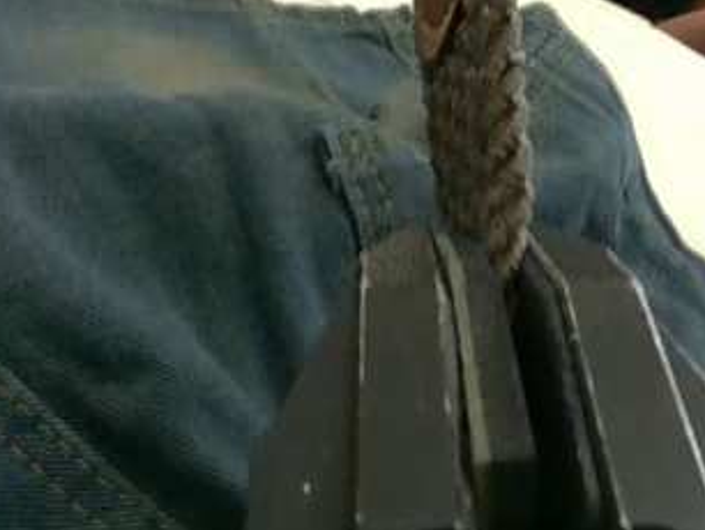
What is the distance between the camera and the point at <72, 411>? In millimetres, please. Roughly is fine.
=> The distance between the lens and the point at <72, 411> is 156 millimeters.
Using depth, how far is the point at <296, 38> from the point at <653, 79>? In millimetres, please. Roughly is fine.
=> The estimated distance from the point at <653, 79> to the point at <296, 38> is 311 millimeters.
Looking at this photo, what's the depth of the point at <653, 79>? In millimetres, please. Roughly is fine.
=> In this image, the depth of the point at <653, 79> is roughly 587 millimeters.
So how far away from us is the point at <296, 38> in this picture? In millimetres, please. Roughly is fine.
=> From the viewpoint of this photo, the point at <296, 38> is 373 millimeters away.
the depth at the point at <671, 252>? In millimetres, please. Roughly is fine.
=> The point at <671, 252> lies at roughly 300 millimeters from the camera.
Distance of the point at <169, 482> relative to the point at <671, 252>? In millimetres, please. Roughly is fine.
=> Measured in 3D, the distance from the point at <671, 252> to the point at <169, 482> is 205 millimeters.
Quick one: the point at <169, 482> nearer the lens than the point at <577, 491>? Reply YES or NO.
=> NO
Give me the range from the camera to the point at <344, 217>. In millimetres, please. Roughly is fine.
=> The range from the camera to the point at <344, 217> is 199 millimeters.
